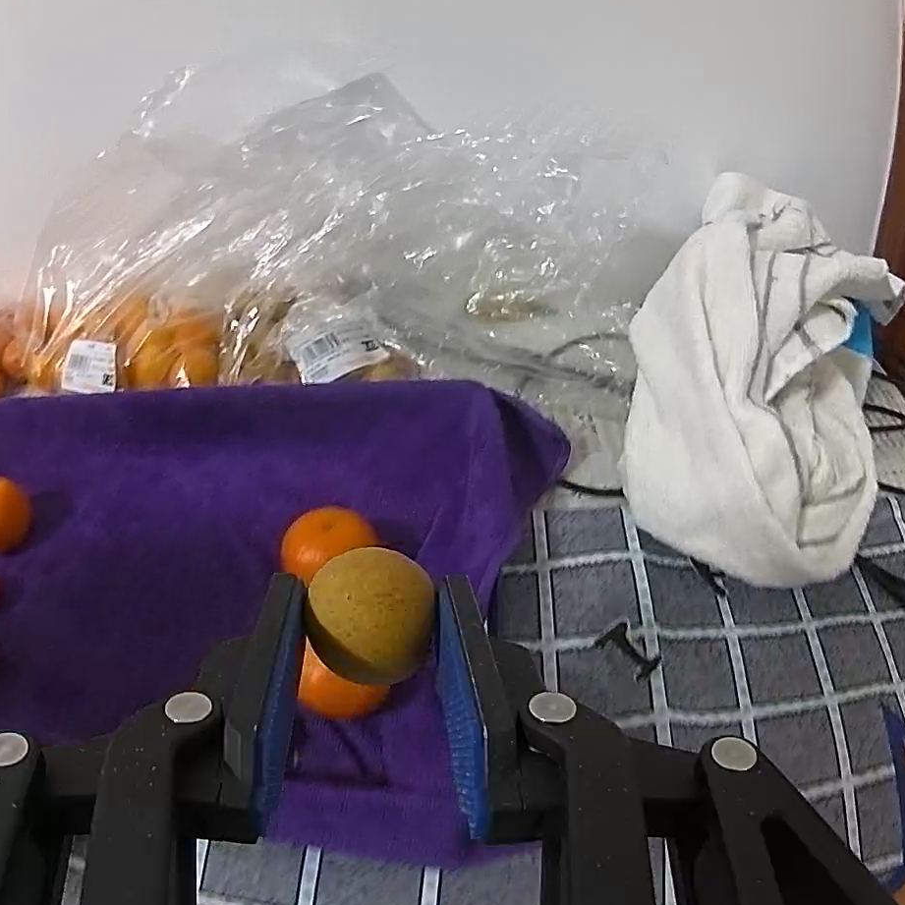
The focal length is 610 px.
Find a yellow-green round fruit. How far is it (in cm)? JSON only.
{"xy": [370, 601], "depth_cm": 10.8}
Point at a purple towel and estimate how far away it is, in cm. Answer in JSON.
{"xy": [163, 499], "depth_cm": 31.6}
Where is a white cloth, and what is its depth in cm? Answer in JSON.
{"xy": [748, 441], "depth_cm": 20.8}
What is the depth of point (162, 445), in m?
0.338
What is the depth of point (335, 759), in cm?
20.3
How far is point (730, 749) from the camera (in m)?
0.065
